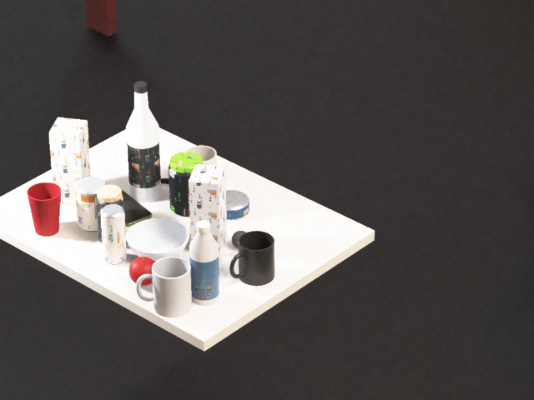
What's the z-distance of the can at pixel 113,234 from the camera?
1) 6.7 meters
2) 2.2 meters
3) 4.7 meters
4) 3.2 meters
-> 3
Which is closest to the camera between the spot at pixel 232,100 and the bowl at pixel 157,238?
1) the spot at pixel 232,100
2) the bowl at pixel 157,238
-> 2
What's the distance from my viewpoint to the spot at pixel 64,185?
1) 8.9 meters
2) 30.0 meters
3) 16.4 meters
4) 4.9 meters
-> 4
